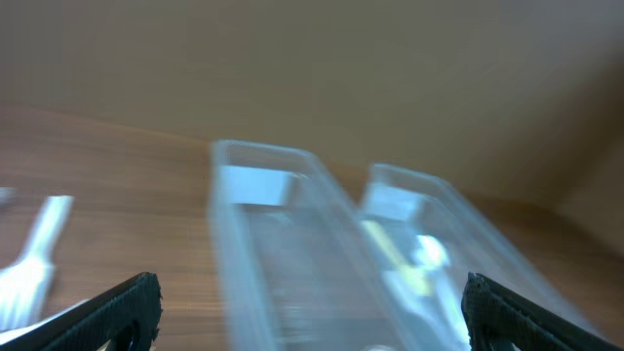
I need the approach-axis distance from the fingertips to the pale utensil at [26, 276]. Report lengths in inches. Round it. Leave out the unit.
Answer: 5
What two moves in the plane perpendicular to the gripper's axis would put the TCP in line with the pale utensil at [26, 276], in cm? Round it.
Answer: 24 to the left, 12 down
